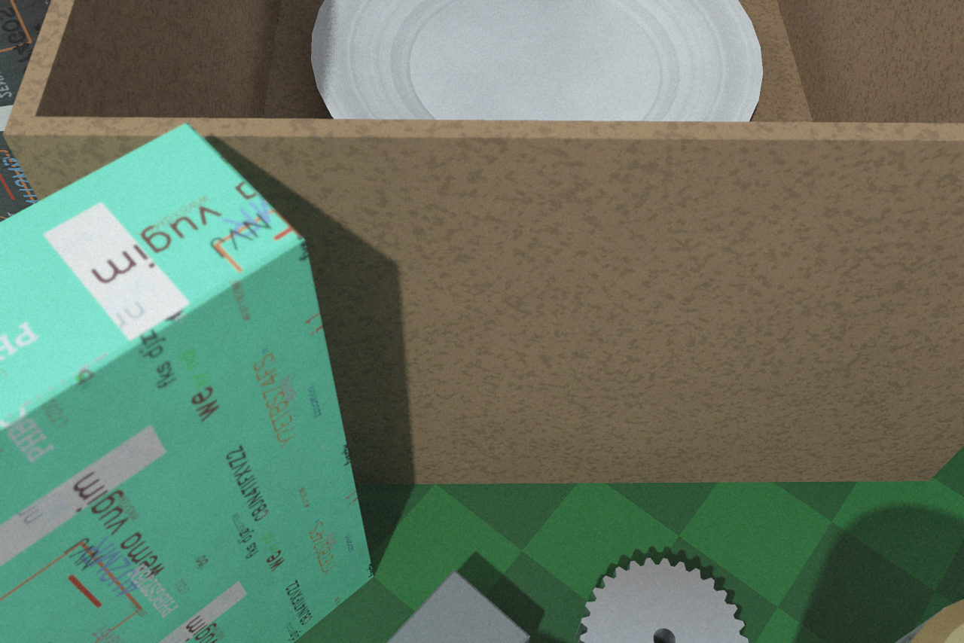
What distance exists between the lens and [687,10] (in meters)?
0.457

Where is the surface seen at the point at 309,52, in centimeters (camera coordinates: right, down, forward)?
(-8.2, -12.8, 45.1)

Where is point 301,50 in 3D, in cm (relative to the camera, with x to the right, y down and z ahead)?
(-8.6, -12.9, 45.2)

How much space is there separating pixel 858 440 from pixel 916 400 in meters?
0.029

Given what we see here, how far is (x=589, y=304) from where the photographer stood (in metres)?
0.243

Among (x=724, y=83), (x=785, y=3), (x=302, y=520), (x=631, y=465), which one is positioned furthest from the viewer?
(x=785, y=3)

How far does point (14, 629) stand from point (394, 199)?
0.375 ft

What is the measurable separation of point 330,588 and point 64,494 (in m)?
0.139

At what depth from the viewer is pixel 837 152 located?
0.198m

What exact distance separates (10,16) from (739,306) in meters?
0.206

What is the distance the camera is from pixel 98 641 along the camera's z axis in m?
0.210

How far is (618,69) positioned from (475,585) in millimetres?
252

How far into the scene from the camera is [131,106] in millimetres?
251

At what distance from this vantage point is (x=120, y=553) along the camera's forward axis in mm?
192

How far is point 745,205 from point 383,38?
0.277 meters

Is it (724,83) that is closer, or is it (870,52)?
(870,52)

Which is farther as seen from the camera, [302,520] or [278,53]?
[278,53]

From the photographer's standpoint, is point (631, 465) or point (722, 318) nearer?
point (722, 318)

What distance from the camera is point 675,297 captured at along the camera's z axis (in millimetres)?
241

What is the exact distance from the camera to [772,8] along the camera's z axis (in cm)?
47.9

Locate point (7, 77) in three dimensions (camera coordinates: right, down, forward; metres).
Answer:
(-0.132, -0.068, 0.264)

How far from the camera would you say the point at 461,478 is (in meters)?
0.330

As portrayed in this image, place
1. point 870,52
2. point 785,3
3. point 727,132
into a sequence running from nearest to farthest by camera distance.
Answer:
1. point 727,132
2. point 870,52
3. point 785,3
